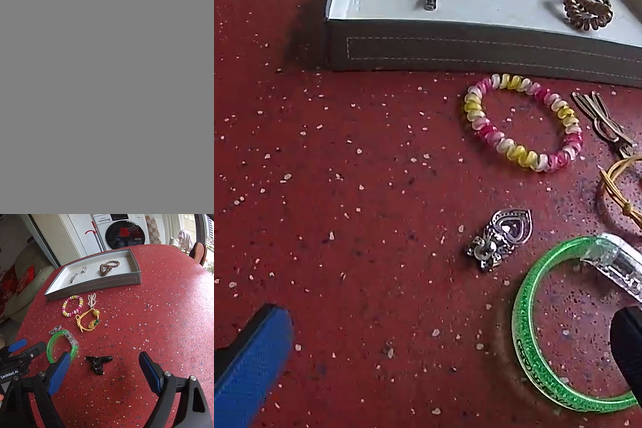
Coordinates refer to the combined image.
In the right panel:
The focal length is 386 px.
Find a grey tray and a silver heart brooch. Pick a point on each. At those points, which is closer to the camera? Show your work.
Grey tray: at (509, 55), depth ≈ 21.9 cm
Silver heart brooch: at (499, 236), depth ≈ 16.0 cm
Depths: 16.0 < 21.9
Closer to the camera: silver heart brooch
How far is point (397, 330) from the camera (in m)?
0.139
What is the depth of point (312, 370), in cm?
12.6
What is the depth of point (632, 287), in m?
0.153
